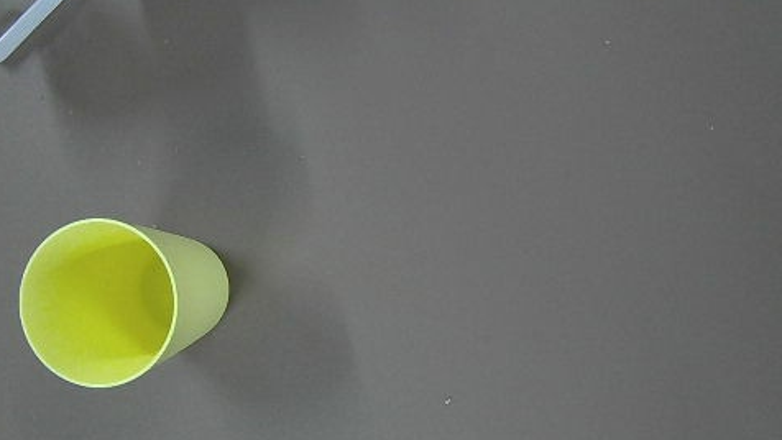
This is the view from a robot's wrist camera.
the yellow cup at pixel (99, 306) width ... 87 millimeters
